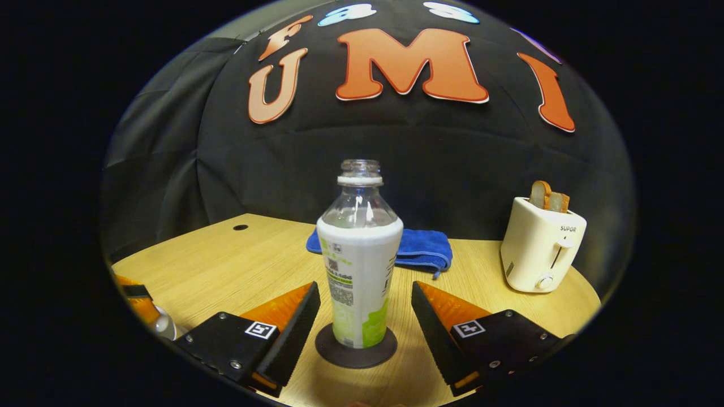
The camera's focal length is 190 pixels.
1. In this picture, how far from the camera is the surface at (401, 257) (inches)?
12.1 in or so.
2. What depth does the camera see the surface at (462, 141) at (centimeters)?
Maybe 29.4 cm.
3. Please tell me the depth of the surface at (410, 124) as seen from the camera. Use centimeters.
The camera is 31.4 cm from the surface at (410, 124).
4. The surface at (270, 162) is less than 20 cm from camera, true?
No
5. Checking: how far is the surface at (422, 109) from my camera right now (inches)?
11.6 in.
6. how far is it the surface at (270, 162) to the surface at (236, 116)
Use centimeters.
roughly 29.2 cm
